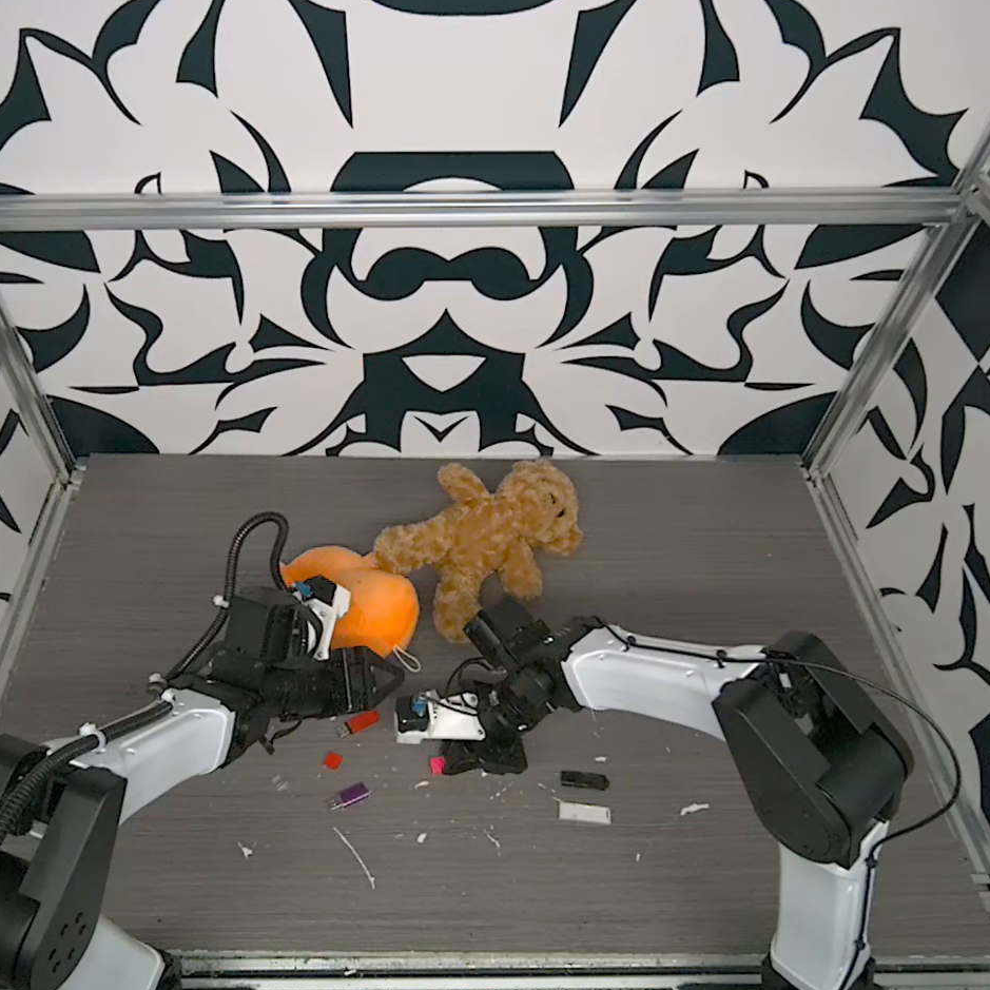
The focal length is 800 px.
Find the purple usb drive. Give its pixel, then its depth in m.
(352, 797), 0.898 m
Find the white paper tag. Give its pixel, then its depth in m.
(586, 814), 0.884 m
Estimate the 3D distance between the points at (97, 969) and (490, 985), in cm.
40.3
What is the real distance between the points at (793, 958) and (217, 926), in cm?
53.6
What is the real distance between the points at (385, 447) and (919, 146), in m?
0.767
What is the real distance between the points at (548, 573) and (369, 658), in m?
0.354
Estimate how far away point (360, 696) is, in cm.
80.6
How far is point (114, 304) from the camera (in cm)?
105.3
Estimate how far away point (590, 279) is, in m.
1.044
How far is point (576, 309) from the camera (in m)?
1.073
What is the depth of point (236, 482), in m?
1.217
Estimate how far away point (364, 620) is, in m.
0.945
